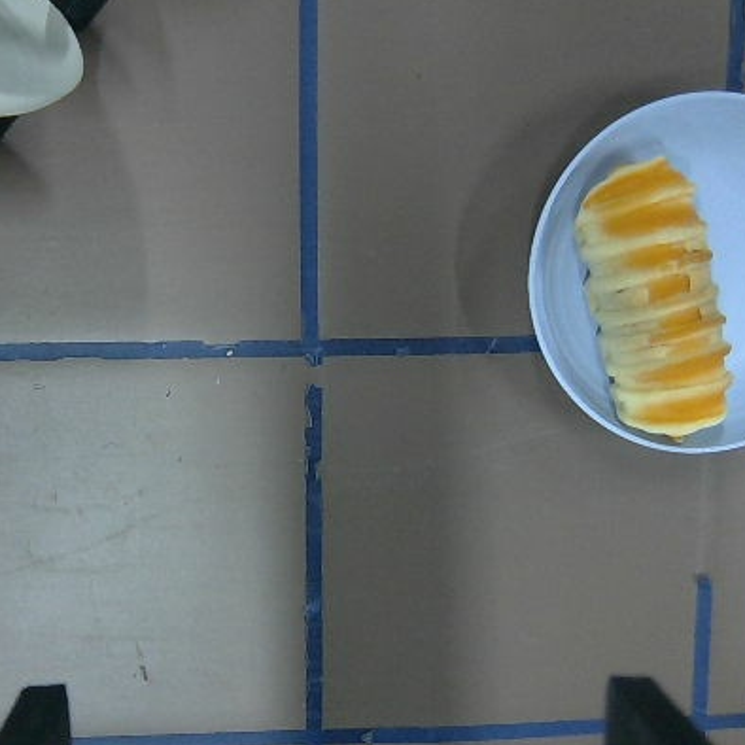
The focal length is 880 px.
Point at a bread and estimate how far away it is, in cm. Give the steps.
Location: (641, 231)
Opposite edges: (628, 165), (680, 440)
Size in the image = √((680 − 628)² + (440 − 165)²) = 280 px
Physical size ≈ 15.4 cm
Distance = focal length × physical size ÷ size in the image = 880 × 15.4 ÷ 280 = 48.4 cm
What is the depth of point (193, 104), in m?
0.49
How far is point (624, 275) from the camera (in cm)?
47.1
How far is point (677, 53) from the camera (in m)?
0.50
